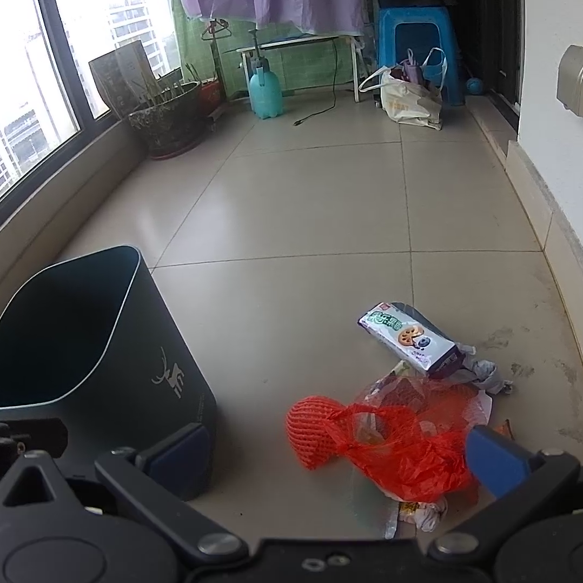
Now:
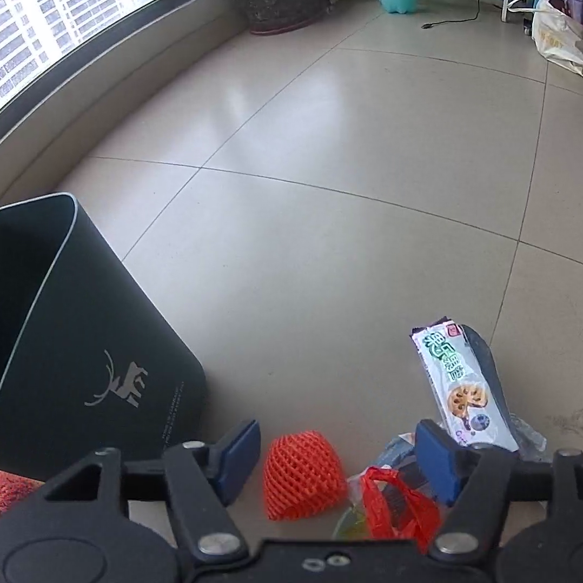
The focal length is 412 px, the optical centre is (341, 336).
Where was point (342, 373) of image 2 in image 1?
[318, 364]
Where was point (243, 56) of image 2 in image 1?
[153, 180]
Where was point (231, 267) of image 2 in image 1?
[208, 326]
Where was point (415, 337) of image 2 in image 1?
[361, 321]
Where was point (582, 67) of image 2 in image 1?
[427, 119]
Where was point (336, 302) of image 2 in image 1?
[296, 324]
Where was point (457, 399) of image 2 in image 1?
[404, 338]
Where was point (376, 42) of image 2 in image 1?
[260, 147]
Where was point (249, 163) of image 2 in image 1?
[193, 256]
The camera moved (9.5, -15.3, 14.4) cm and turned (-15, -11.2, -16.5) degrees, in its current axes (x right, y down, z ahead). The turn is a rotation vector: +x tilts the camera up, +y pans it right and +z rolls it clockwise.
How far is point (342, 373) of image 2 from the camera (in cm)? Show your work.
In image 1: (318, 364)
Lens distortion: small
With the camera's turn undone = (318, 364) rotated by (15, 11.2, 16.5) degrees = (407, 260)
Disparity in y = 260 - 373 = -113 px
Pixels from centre = 260 - 336 = -76 px
Depth = (focal length × move down - pixels from centre × move ahead) / disparity = (412 × (-15.3) - (-76) × 14.4) / (-113) = (-6303.6 - (-1094.4)) / (-113) = -5209.2 / (-113) = 46.1 cm
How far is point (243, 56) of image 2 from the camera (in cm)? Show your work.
In image 1: (153, 180)
Lens distortion: too large to triangulate
Depth by eye ≈ 98.9 cm
